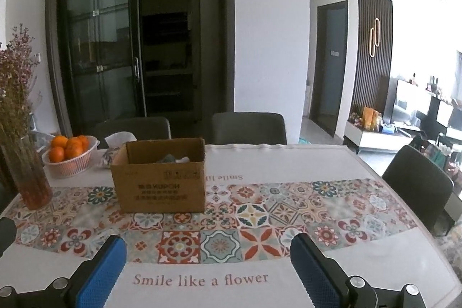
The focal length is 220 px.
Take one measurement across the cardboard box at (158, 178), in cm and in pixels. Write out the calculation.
Actual span ≈ 20.9 cm
Opposite edges: (157, 139), (159, 213)
Span in the image = √((159 − 157)² + (213 − 139)²) = 74 px
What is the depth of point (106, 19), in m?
1.313
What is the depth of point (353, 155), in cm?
84.9
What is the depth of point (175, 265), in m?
0.436
